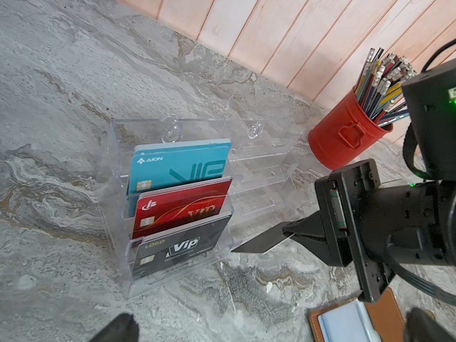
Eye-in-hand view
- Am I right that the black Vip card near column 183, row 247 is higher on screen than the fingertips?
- Yes.
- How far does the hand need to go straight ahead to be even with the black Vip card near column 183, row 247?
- 13.5 centimeters along the approach axis.
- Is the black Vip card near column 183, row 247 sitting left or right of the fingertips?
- Easy: left.
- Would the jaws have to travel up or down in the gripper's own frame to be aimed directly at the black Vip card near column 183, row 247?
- Shift down.
